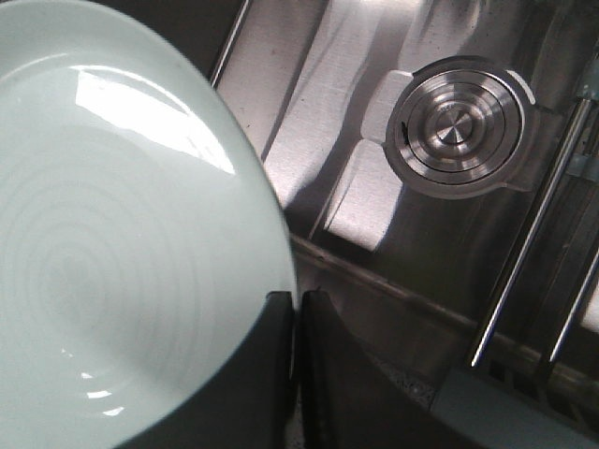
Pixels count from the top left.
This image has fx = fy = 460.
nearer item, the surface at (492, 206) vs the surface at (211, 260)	surface at (211, 260)
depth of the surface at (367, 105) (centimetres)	49.0
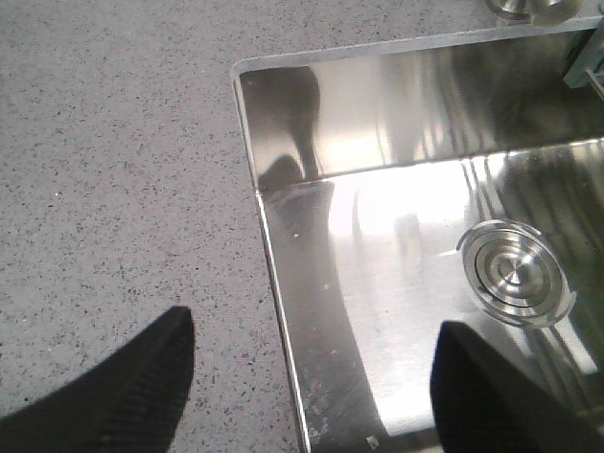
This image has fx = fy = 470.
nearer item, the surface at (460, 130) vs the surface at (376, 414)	surface at (376, 414)
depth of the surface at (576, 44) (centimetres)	50.1
